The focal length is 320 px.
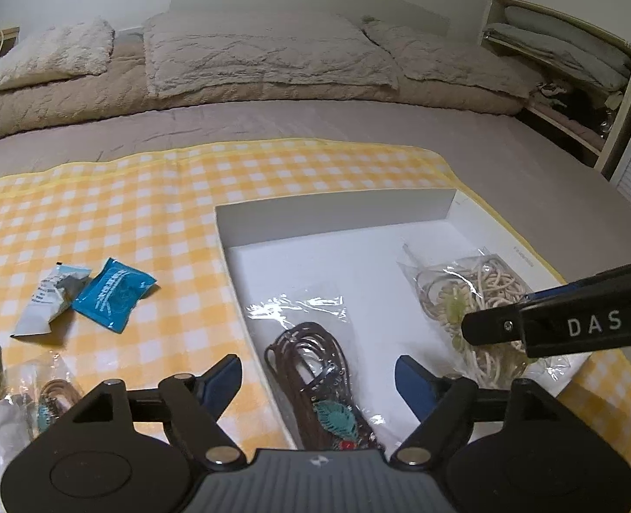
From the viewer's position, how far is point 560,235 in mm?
483

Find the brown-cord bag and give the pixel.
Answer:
(315, 372)

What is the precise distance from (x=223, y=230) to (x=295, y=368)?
156mm

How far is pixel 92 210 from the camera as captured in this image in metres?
0.345

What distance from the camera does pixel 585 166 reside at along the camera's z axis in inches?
36.61

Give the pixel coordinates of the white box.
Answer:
[337, 210]

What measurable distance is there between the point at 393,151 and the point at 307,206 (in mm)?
329

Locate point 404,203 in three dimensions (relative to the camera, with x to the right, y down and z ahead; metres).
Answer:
(0.109, -0.067, 0.387)

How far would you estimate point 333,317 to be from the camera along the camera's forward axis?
272 mm

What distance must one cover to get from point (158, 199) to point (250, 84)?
50.3 cm

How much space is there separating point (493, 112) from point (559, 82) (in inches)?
20.94

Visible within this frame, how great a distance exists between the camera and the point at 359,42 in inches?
33.27

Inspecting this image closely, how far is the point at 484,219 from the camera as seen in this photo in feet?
1.232

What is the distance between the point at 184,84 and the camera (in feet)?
2.125

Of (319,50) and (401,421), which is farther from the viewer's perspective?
(319,50)

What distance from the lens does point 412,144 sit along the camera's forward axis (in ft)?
2.148

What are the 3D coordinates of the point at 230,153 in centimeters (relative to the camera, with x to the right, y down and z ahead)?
(-13.2, -16.4, 48.0)

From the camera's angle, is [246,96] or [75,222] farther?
[246,96]

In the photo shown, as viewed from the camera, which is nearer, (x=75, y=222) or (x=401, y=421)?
(x=401, y=421)
